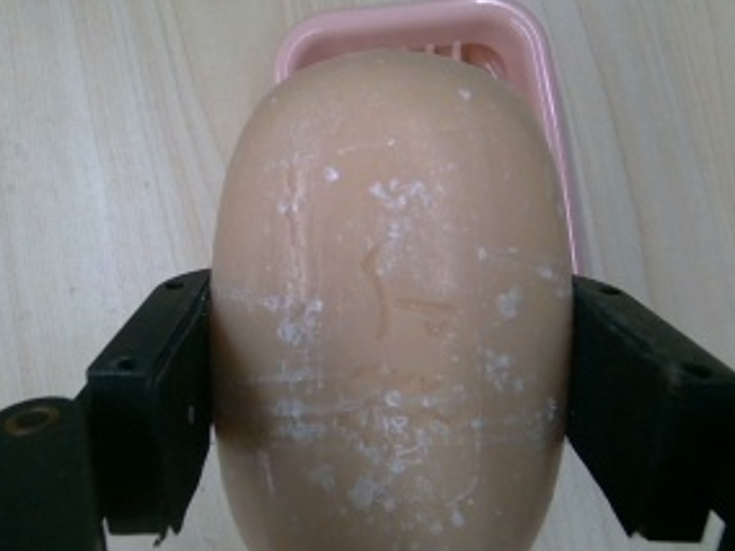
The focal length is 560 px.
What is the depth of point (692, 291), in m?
0.196
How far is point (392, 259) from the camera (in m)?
0.072
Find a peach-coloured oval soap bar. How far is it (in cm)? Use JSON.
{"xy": [392, 311], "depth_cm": 7.2}
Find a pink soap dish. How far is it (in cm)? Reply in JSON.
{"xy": [480, 29], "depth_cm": 17.4}
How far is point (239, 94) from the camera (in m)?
0.205
